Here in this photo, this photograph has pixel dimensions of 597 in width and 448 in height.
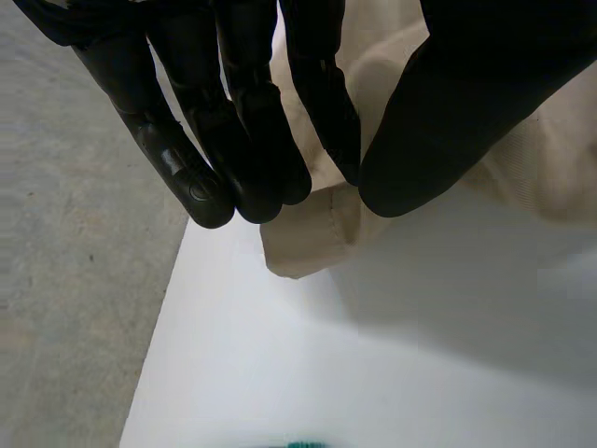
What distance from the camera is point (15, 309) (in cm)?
40.0

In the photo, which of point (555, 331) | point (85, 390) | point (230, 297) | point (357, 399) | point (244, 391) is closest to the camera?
point (555, 331)

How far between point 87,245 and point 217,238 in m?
0.170

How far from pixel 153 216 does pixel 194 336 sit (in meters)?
0.196

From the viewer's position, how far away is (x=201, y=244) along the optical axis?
0.446 m

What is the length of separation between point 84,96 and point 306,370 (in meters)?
0.426

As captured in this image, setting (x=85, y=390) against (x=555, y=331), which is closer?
(x=555, y=331)

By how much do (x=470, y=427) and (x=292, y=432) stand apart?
0.108m

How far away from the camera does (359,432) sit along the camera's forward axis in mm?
181

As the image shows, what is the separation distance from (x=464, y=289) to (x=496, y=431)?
5.9 cm

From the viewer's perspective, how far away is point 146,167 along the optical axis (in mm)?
490

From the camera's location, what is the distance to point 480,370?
153mm

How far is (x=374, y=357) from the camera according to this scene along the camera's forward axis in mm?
191

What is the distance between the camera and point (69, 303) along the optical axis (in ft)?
1.414

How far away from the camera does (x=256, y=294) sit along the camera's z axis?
306mm

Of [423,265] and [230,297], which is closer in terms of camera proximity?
[423,265]

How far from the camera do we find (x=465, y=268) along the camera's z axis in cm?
17.7

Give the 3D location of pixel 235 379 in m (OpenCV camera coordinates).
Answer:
(-0.050, 0.119, 0.284)

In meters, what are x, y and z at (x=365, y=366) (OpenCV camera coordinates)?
(0.035, 0.074, 0.193)

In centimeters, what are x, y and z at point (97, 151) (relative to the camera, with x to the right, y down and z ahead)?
(-25.1, -9.4, 45.3)

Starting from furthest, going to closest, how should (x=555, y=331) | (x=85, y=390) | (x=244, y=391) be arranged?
(x=85, y=390), (x=244, y=391), (x=555, y=331)

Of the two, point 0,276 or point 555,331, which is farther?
point 0,276

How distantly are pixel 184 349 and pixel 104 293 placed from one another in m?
0.148
